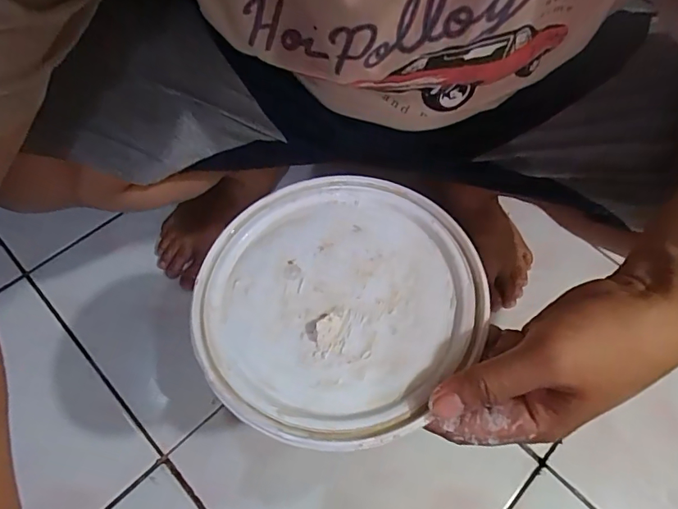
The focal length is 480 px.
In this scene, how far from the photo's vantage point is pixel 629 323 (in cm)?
23.0

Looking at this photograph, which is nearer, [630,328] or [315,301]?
[630,328]

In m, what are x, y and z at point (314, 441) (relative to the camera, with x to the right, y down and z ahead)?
(-0.013, 0.099, 0.252)

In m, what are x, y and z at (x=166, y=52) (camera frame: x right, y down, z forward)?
(-0.112, -0.129, 0.303)

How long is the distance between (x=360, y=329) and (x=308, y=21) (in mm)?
180

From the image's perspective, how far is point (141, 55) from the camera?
289 mm

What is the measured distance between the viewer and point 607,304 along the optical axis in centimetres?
24.0

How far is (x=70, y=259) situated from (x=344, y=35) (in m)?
0.535

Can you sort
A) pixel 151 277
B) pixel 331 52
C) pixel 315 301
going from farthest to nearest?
1. pixel 151 277
2. pixel 315 301
3. pixel 331 52

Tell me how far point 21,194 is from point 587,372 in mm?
334

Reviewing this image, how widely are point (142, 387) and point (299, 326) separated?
35.2 cm

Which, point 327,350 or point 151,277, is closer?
point 327,350

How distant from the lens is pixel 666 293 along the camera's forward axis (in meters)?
0.239

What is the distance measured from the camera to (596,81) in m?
0.417

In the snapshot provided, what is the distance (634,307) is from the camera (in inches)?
9.29

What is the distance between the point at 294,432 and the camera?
0.256m

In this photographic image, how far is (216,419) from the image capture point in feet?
1.789

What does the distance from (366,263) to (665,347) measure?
0.163 meters

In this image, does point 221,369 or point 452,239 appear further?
point 452,239

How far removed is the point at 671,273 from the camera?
0.247 m

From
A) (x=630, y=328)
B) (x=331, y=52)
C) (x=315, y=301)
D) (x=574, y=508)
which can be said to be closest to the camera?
(x=630, y=328)

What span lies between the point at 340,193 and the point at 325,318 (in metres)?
0.099

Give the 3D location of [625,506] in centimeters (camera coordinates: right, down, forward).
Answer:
(31.3, 27.5, 52.9)
